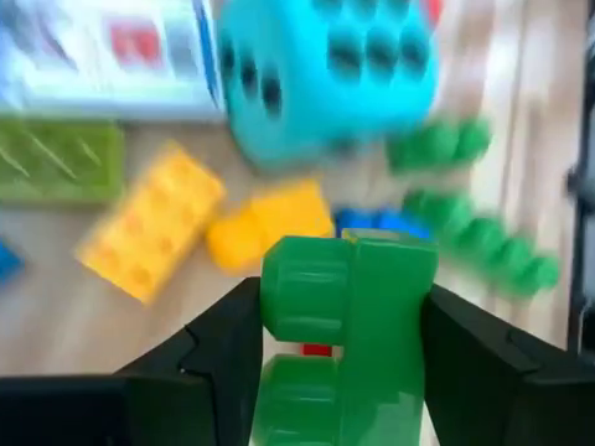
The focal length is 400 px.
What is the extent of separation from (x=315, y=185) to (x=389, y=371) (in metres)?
0.123

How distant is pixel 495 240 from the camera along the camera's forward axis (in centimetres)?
25.5

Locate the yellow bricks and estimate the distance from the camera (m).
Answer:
(151, 223), 0.172 m

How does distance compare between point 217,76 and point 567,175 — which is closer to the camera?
point 217,76

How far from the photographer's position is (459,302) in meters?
0.087

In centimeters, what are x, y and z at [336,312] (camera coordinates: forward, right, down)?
(9.0, 0.9, 2.0)

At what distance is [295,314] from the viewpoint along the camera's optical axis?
9.1 cm

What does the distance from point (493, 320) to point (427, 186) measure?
0.710 feet

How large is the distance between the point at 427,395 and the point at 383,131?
117 millimetres

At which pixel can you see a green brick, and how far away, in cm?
(340,335), 9.0 cm

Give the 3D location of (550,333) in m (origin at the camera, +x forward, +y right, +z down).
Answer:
(0.329, 0.212, 0.093)

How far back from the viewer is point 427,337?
88 millimetres

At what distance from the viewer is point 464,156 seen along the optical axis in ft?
0.846

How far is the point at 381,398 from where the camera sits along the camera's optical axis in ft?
0.291

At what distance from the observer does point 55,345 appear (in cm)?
16.6

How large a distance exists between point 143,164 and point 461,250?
0.199 m

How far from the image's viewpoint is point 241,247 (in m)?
0.184

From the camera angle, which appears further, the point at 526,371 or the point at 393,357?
the point at 393,357
